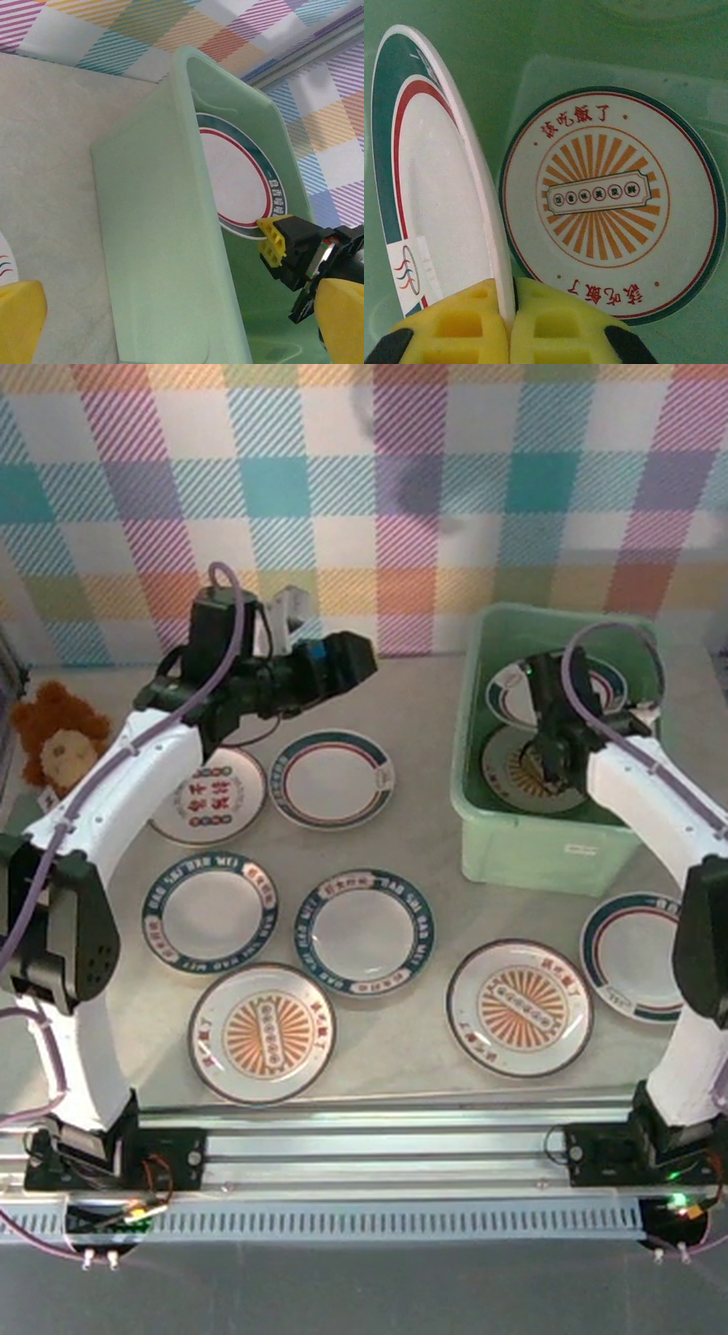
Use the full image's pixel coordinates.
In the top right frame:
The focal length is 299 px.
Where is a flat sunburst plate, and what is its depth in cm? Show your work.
Location: (610, 200)
Opposite edges: (509, 148), (721, 249)
Size in the image = sqrt((721 - 509)**2 + (249 - 148)**2) = 235 px
Physical size ~ 17.5 cm
Depth = focal length * physical size / size in the image = 299 * 17.5 / 235 = 22.3 cm
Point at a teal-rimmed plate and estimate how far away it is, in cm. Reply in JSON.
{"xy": [434, 190], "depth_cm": 15.9}
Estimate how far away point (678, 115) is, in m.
0.182
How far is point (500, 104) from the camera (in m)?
0.285
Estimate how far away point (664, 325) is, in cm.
21.4
